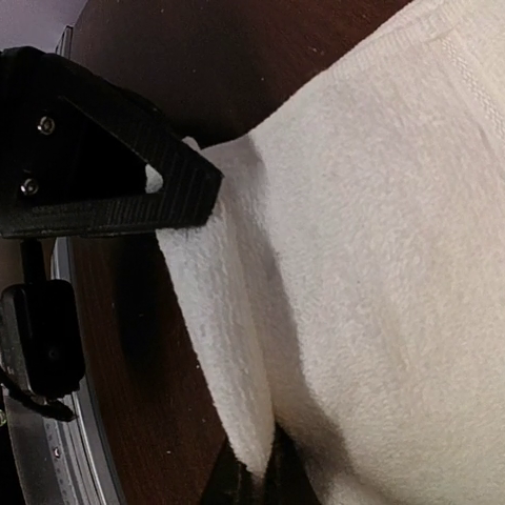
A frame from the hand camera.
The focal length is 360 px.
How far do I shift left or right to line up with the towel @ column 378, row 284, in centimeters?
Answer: 2.7 cm right
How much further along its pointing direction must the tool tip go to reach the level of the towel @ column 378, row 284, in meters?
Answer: 0.007 m
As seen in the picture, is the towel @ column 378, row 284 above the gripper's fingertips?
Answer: yes
